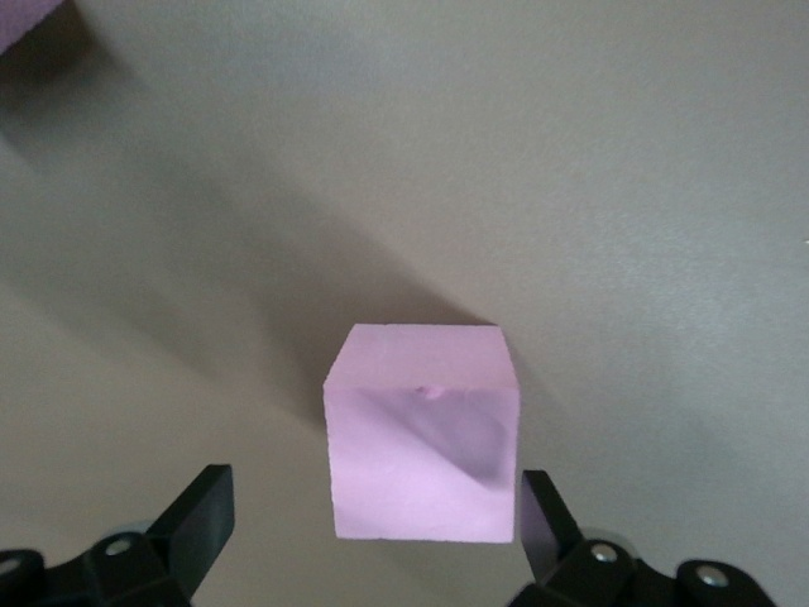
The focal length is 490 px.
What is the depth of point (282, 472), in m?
0.232
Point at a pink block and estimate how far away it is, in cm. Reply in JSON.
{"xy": [422, 397], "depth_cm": 14.5}
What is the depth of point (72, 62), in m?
0.185
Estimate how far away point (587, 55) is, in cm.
17.5
